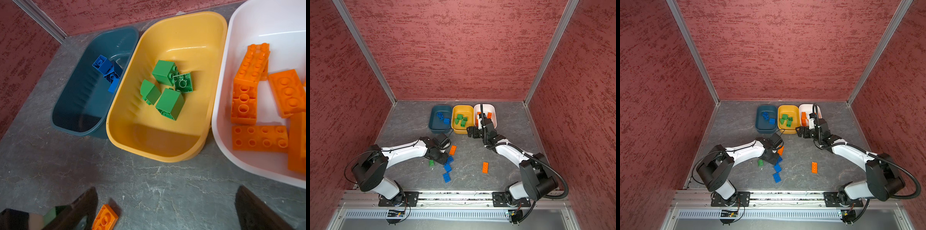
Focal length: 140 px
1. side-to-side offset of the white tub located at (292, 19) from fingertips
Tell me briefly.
Roughly 0.203m right.
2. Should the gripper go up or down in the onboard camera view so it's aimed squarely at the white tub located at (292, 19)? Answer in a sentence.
Camera frame says up.
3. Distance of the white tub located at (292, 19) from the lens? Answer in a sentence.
It's about 0.220m away.
